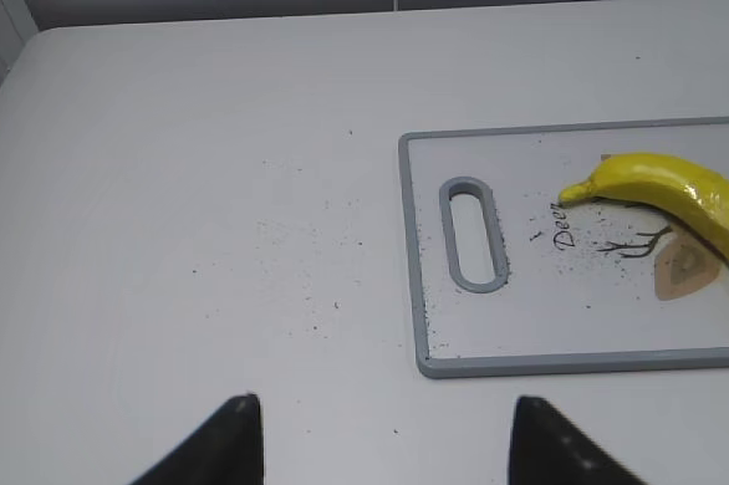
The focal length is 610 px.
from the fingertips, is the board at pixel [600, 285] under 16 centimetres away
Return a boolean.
false
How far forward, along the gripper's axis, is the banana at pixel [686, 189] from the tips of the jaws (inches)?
~12.1 inches
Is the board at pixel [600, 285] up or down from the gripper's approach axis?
down
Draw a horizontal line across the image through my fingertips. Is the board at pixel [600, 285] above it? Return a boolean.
true
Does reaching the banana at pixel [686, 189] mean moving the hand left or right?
right
